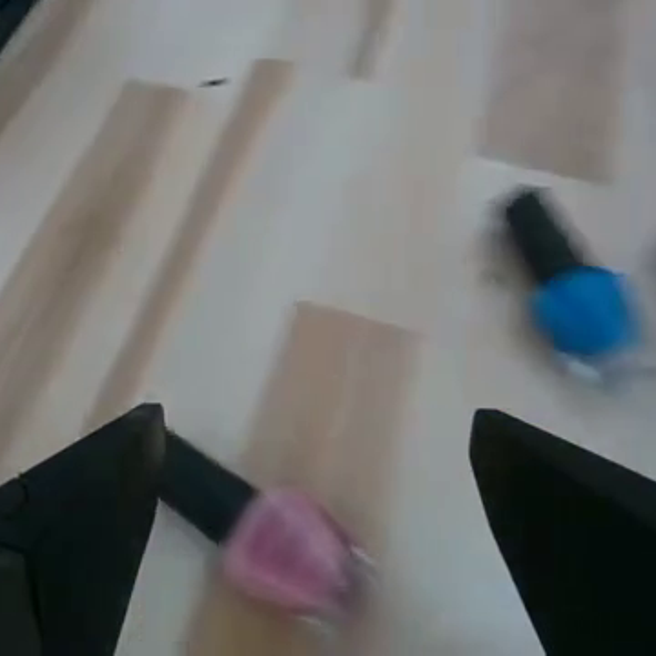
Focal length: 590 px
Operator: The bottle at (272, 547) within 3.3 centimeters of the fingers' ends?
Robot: no
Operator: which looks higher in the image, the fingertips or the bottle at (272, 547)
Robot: the fingertips
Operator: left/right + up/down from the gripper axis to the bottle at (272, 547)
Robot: left: 0.9 centimeters, down: 4.1 centimeters
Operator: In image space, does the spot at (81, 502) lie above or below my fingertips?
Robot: below
